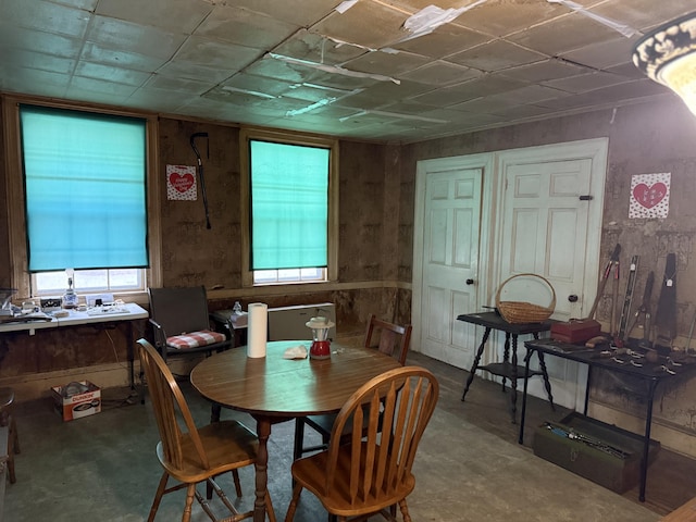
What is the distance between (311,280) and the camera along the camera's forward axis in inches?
205

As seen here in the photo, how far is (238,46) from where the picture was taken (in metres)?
2.44

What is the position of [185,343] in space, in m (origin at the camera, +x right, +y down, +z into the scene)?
(-1.31, 0.66, 3.73)

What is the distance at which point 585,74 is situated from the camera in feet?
9.19

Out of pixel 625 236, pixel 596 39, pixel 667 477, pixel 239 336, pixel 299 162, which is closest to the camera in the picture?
pixel 596 39

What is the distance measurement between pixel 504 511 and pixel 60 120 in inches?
166

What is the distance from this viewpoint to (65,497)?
2.48m

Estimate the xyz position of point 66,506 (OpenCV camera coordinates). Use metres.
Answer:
(-1.46, 1.28, 2.40)

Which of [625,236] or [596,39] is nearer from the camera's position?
[596,39]

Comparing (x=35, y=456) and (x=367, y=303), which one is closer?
(x=35, y=456)

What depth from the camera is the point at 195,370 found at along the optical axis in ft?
7.57

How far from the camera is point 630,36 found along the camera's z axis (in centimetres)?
216

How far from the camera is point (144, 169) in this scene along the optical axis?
4.10 meters

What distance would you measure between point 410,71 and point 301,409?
6.79ft

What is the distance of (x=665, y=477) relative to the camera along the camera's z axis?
2.85 m

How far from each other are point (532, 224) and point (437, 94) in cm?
153

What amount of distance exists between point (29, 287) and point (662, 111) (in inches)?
196

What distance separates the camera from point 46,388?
3.79 m

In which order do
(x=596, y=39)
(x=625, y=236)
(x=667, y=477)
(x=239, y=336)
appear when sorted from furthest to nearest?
(x=239, y=336) > (x=625, y=236) > (x=667, y=477) > (x=596, y=39)

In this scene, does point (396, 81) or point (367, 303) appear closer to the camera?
point (396, 81)

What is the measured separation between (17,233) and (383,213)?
360 centimetres

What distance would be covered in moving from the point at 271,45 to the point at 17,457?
2.93 metres

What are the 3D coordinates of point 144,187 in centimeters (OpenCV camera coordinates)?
(-182, -65, 411)
